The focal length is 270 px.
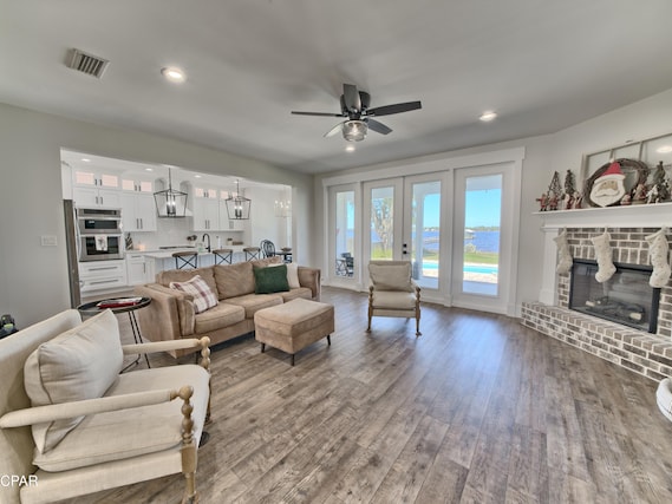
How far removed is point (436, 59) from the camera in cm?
215

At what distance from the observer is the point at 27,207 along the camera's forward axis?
2903mm

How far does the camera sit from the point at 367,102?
104 inches

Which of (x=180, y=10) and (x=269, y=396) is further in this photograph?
(x=269, y=396)

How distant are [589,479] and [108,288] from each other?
25.2 feet

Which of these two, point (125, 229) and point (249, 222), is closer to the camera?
point (125, 229)

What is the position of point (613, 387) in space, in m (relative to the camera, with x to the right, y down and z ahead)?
(2.36, 1.16, 2.38)

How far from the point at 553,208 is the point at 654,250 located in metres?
1.18

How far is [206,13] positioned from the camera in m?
1.65

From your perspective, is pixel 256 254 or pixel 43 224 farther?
pixel 256 254

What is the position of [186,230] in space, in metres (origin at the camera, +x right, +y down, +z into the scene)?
(-4.18, -0.58, 7.48)

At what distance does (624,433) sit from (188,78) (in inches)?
166

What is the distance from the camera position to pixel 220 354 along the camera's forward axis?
9.70 ft

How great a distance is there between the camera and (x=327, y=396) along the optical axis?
2246 mm

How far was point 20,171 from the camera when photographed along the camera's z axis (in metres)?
2.85

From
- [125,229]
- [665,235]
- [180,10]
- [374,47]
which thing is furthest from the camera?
[125,229]

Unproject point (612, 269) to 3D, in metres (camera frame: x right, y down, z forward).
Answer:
(3.09, 0.20, 3.13)

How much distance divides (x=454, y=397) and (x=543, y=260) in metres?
2.83

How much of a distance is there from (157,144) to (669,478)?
5607 mm

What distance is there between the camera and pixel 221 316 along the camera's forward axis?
294 centimetres

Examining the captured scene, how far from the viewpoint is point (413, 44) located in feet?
6.45

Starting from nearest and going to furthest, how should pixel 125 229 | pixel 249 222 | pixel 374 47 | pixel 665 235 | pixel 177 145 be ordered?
pixel 374 47 → pixel 665 235 → pixel 177 145 → pixel 125 229 → pixel 249 222

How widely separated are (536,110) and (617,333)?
2.48m
